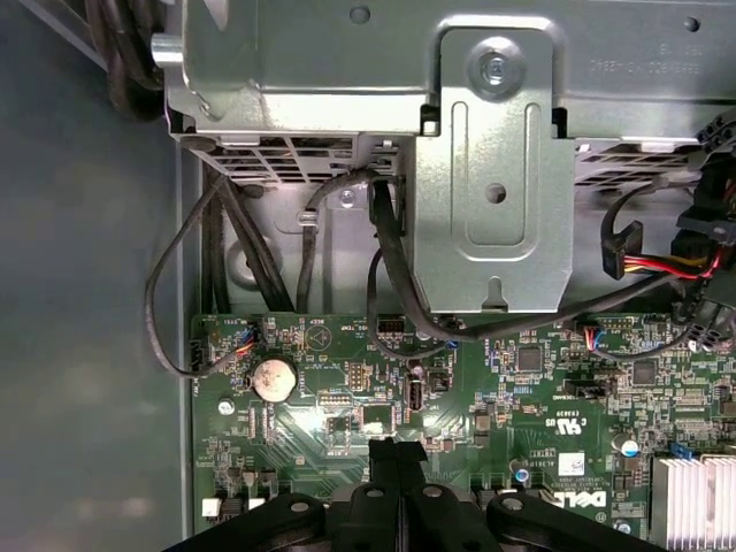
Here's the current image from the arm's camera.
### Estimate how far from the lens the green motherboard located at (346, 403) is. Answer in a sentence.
From where the picture was taken, the green motherboard located at (346, 403) is about 21.9 cm away.

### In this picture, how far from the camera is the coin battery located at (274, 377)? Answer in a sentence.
The image puts the coin battery located at (274, 377) at a depth of 21.1 cm.

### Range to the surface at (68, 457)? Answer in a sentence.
From the lens, the surface at (68, 457) is about 12.5 cm away.

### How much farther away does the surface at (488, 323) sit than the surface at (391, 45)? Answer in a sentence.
The front-to-back separation from the surface at (391, 45) back to the surface at (488, 323) is 7.9 cm.

